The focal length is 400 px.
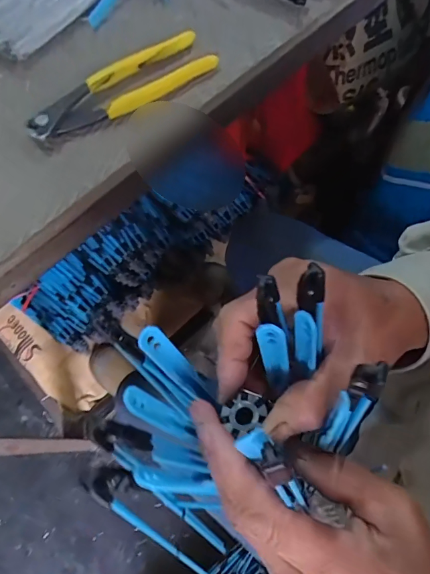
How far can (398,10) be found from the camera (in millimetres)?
621

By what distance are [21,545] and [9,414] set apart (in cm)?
27.9

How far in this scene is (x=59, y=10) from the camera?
0.40 meters

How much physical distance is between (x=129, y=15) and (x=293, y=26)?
5.98 inches

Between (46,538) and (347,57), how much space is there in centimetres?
110.2

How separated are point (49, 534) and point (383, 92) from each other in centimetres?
128.4

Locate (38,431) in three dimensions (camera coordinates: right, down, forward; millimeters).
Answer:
(-406, 332, 925)

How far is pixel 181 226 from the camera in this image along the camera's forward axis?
833mm

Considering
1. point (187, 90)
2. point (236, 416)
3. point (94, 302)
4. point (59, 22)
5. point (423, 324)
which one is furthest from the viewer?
point (94, 302)

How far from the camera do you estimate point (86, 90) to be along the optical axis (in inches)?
13.10

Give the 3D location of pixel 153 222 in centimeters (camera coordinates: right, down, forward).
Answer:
(-11.6, -11.9, 75.1)

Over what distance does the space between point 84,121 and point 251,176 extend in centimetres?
57.6

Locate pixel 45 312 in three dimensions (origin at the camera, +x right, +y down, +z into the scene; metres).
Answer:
(-0.322, 0.049, 0.765)

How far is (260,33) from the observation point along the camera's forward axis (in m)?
0.36

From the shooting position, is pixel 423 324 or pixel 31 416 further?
pixel 31 416

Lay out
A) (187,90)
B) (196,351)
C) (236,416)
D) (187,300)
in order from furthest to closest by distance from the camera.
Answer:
(196,351) → (187,300) → (187,90) → (236,416)

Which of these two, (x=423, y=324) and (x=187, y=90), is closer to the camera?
(x=423, y=324)

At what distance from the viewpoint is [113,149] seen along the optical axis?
32.6 cm

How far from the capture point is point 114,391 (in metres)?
0.83

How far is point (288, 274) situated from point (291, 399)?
0.189 feet

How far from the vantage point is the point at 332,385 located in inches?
7.19

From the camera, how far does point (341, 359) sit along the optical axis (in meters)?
0.19

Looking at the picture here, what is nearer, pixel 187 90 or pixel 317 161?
pixel 187 90
